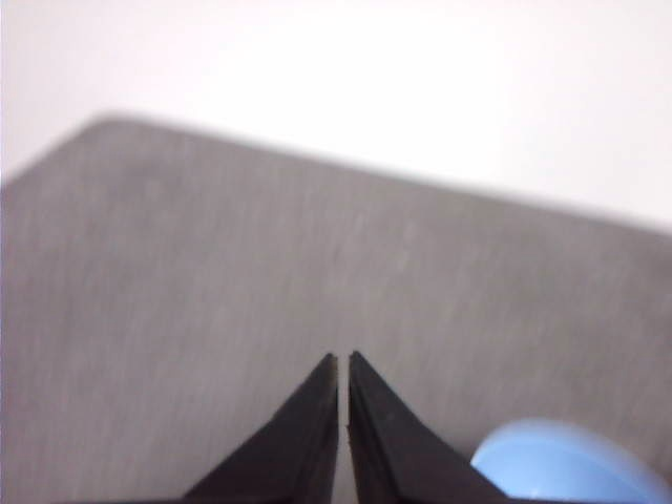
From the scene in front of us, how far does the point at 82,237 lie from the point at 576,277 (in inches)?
22.40

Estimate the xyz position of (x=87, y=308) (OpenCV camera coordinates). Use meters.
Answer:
(-0.197, 0.043, 0.369)

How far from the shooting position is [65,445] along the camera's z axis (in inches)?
10.72

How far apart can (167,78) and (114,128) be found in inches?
4.07

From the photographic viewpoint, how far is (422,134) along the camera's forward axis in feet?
2.353

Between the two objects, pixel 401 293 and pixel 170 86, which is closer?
pixel 401 293

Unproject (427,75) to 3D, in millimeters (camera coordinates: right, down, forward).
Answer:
(118, -251, 675)

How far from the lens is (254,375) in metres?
0.350

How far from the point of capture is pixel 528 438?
0.299m

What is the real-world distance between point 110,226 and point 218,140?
0.989 ft

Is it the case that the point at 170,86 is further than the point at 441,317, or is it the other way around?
the point at 170,86

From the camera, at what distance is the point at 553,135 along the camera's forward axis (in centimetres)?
71.6

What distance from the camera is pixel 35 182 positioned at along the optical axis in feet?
1.680

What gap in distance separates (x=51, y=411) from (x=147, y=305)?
11.4 centimetres

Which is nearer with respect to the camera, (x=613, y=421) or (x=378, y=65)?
(x=613, y=421)

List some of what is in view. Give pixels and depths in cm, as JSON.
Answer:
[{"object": "desk", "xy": [210, 314], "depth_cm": 39.6}, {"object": "blue bowl", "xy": [567, 466], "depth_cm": 29.9}]

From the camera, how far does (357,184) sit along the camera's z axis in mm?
718

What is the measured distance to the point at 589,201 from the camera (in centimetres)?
76.9
